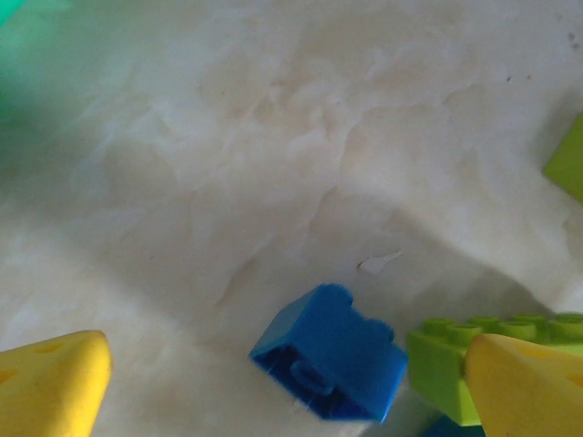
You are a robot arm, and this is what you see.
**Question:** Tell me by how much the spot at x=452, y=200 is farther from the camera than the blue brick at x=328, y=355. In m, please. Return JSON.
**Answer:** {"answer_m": 0.042}

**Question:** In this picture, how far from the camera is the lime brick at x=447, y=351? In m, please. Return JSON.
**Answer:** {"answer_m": 0.101}

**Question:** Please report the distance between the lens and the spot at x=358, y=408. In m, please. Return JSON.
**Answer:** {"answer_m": 0.094}

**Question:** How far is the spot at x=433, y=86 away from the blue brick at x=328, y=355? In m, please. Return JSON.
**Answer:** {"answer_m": 0.105}

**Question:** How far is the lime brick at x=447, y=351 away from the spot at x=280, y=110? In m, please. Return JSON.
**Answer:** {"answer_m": 0.095}

